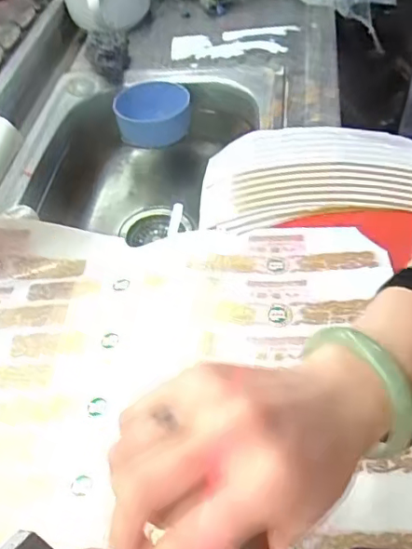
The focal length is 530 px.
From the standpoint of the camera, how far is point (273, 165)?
63.2cm

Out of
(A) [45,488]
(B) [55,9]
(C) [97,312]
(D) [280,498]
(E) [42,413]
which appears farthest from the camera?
(B) [55,9]

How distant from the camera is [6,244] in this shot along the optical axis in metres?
0.541

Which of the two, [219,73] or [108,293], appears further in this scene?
[219,73]

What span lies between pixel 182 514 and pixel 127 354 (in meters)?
0.289

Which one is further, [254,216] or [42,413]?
[254,216]

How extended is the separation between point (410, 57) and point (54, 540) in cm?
181.6

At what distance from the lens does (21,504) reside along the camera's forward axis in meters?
0.388

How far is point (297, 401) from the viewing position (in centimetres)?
22.8

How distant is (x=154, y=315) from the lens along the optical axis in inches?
19.36

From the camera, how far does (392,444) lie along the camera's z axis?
0.267 meters

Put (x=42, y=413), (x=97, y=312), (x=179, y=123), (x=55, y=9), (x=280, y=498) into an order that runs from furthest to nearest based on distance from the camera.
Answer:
(x=55, y=9)
(x=179, y=123)
(x=97, y=312)
(x=42, y=413)
(x=280, y=498)

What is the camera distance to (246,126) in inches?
33.25

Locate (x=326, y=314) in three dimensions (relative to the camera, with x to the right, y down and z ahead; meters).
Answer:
(0.107, 0.037, 0.473)

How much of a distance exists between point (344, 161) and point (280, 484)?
0.507m

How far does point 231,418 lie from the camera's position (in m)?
0.201

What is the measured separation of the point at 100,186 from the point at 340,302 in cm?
48.1

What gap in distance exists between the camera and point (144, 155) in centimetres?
81.6

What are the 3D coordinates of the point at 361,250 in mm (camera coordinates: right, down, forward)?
(153, -23, 534)

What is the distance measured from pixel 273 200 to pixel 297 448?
1.380 feet

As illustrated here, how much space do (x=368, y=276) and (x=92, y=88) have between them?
529 millimetres

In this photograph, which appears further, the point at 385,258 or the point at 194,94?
the point at 194,94

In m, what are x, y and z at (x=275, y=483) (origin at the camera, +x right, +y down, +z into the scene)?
(0.025, 0.076, 0.189)
